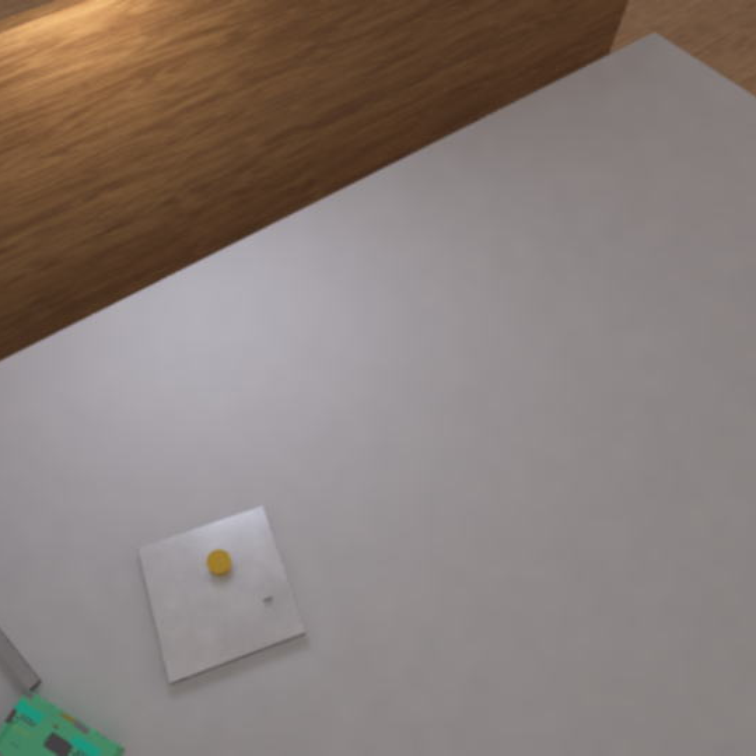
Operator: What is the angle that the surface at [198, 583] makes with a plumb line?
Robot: 90 degrees
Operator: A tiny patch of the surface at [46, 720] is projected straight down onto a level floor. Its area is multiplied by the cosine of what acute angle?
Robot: 0 degrees
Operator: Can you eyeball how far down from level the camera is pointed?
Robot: 59 degrees
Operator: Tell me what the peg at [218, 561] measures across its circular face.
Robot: 3 centimeters
